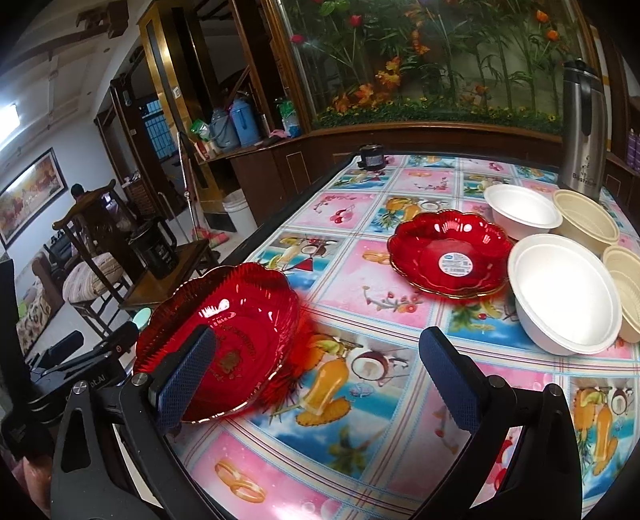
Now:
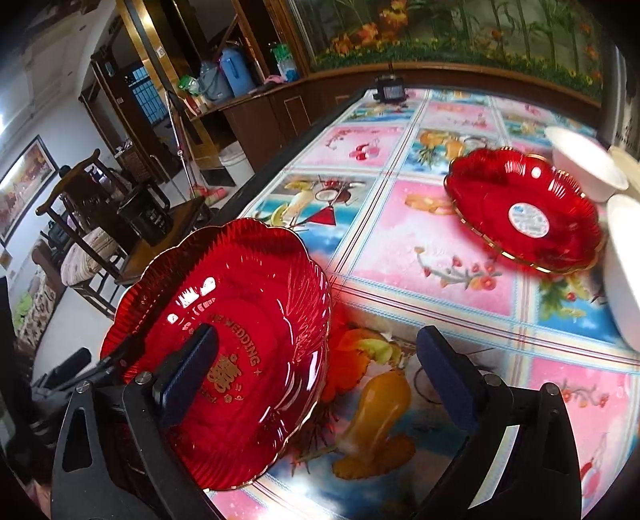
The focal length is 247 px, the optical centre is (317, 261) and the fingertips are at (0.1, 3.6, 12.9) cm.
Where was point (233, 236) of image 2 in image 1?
[242, 274]
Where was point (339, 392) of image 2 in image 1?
[304, 371]
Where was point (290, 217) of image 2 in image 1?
[282, 264]
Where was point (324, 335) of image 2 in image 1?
[297, 338]
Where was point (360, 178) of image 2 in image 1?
[334, 238]
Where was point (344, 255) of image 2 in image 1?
[316, 291]
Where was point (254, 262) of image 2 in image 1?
[256, 292]
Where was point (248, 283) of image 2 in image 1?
[250, 306]
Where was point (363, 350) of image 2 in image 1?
[320, 347]
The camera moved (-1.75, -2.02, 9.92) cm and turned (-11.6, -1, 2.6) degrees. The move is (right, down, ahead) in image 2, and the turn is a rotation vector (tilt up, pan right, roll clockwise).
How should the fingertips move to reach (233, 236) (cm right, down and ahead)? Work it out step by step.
In image 1: (242, 274)
Lens distortion: small
With the camera's turn undone = (242, 274) rotated by (11.6, 1, -2.6) degrees = (246, 227)
Shift in x = 246 - 233 = 13 px
Pixels from centre = 246 - 317 = -71 px
Depth = (focal length × move right - pixels from centre × move ahead) / shift = (247 × (-1.75) - (-71) × 9.92) / 13 = (-432.25 - (-704.32)) / 13 = 272.07 / 13 = 20.9 cm
Right of the camera ≈ -7.4 cm
Down from the camera ≈ -2.2 cm
Offset = (right, down, depth) - fingertips = (-7.4, -2.2, 20.9) - (0.1, 3.6, 12.9) = (-7.5, -5.8, 8.0) cm
Would the fingertips close on that exact spot? no
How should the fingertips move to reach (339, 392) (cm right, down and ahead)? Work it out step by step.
In image 1: (304, 371)
Lens distortion: large, but it has little effect on this depth
With the camera's turn undone = (304, 371) rotated by (11.6, 1, -2.6) degrees = (313, 316)
Shift in y = 316 - 392 = -76 px
Pixels from centre = 316 - 261 = 55 px
Depth = (focal length × move down - pixels from centre × move ahead) / shift = (247 × (-2.02) - 55 × 9.92) / (-76) = (-498.94 - 545.6) / (-76) = -1044.54 / (-76) = 13.7 cm
Right of the camera ≈ 1.4 cm
Down from the camera ≈ 8.1 cm
Offset = (right, down, depth) - fingertips = (1.4, 8.1, 13.7) - (0.1, 3.6, 12.9) = (1.3, 4.5, 0.8) cm
Would the fingertips close on that exact spot? no
